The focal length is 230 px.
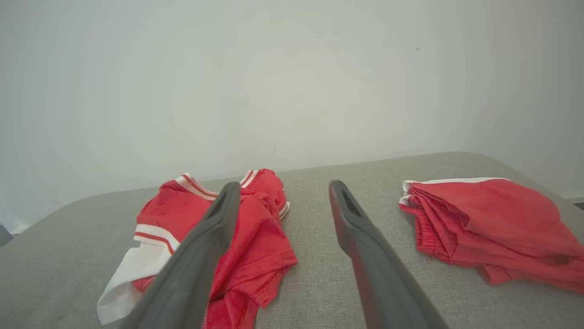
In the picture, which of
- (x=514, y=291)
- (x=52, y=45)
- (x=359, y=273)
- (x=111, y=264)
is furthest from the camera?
(x=52, y=45)

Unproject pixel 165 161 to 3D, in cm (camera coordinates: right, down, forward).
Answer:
(-39.4, -6.4, 68.3)

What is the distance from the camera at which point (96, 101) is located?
61.8cm

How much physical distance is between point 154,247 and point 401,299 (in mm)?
218

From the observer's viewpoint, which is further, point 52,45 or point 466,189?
point 52,45

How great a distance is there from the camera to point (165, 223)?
0.218m

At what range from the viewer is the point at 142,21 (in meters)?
0.519

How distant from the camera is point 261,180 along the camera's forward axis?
1.124ft

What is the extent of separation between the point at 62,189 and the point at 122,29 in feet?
2.083

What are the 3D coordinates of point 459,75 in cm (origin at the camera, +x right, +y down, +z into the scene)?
(39.9, -25.3, 51.4)

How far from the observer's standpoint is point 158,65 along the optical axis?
0.562 metres

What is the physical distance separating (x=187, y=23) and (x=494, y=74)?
740mm

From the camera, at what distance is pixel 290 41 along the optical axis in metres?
0.515

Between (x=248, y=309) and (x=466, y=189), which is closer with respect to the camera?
(x=248, y=309)

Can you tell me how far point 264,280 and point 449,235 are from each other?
191 millimetres

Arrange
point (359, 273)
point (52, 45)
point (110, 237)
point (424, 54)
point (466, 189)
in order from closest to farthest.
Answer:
point (359, 273)
point (466, 189)
point (110, 237)
point (424, 54)
point (52, 45)

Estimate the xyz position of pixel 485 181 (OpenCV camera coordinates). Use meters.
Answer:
(0.255, 0.000, 0.285)

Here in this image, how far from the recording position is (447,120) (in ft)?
1.843

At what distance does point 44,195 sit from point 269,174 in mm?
1017

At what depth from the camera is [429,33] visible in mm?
483

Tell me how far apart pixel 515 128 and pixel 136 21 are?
0.995 metres

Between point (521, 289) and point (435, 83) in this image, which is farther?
point (435, 83)

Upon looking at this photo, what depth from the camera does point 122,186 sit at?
2.435 feet
